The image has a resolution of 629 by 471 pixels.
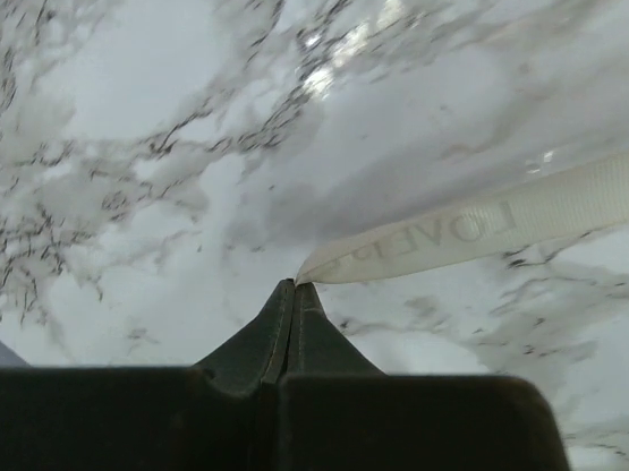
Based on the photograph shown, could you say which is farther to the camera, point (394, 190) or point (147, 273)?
point (147, 273)

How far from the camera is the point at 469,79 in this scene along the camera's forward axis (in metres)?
0.130

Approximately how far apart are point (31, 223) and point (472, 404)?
0.731 ft

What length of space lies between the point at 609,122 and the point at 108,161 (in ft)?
0.572

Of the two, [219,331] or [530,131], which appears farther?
[219,331]

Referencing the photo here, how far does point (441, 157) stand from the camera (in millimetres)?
143

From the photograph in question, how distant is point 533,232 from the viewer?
0.145 m

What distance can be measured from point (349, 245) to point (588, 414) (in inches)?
4.73

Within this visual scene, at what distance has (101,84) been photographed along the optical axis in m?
0.161

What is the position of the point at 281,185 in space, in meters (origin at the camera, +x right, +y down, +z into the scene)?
(-0.012, -0.018, 0.162)

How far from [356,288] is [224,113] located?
0.268 ft

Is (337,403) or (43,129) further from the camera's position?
(43,129)

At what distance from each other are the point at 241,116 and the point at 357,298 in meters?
0.082

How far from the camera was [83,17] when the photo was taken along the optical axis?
0.493 feet

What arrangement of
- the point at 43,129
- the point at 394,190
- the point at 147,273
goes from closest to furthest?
the point at 394,190 → the point at 43,129 → the point at 147,273

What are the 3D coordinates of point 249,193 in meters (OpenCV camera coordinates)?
(-0.024, -0.016, 0.167)

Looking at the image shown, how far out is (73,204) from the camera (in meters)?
0.191

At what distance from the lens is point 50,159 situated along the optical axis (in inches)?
7.18

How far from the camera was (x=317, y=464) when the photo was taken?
30 millimetres

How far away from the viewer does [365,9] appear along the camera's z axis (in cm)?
12.8

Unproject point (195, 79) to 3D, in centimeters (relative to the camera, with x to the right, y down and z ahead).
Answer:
(-4.1, -5.3, 15.1)

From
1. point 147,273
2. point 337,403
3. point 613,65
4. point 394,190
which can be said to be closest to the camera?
point 337,403
